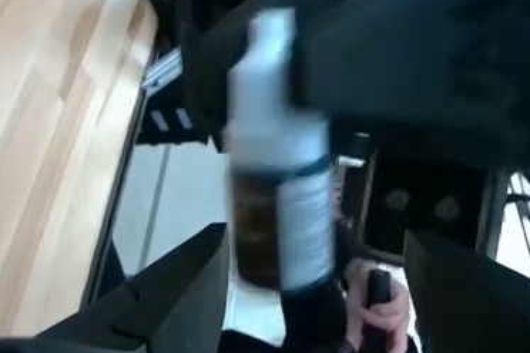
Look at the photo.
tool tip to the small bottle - 43 mm
